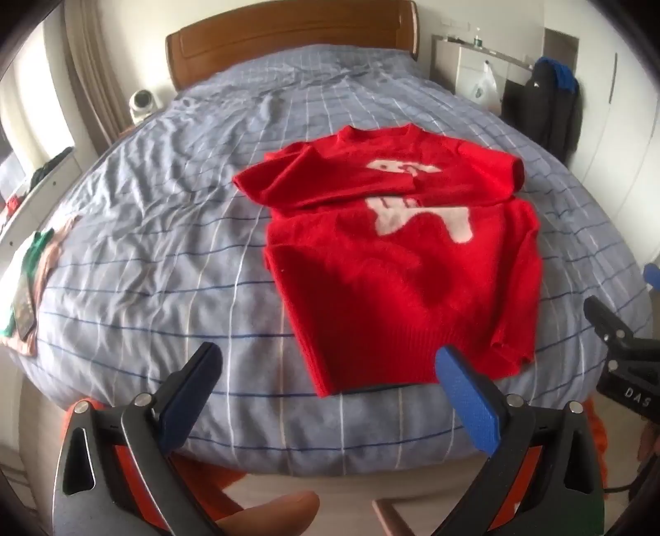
From where the camera sits, does the surface at (475, 145) lie nearer than the surface at (518, 306)? Return a boolean.
False

Work out which of the surface at (513, 194) and the surface at (335, 419) is closer to the camera. Reply in plain English.
Weighing the surface at (513, 194) against the surface at (335, 419) for camera distance, the nearer is the surface at (335, 419).

Give me the range from the camera to the surface at (112, 265). Reply in plain English.
As far as I can tell, the surface at (112, 265) is 0.266 m from the camera.

Range to the surface at (385, 250)? Reply in plain English.
From the viewpoint of this photo, the surface at (385, 250) is 0.225 m away.

